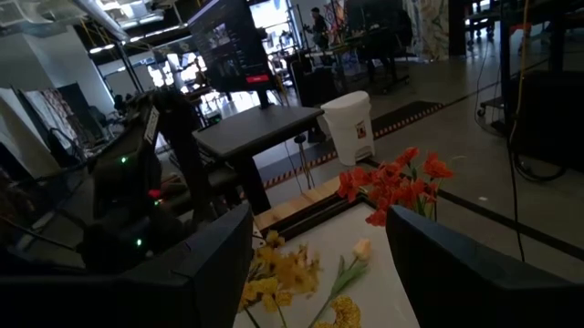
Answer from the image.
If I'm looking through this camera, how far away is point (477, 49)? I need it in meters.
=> 4.72
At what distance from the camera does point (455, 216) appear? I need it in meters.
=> 1.85
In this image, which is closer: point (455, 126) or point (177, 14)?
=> point (455, 126)
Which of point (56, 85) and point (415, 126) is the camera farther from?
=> point (56, 85)
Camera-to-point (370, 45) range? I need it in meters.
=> 4.40
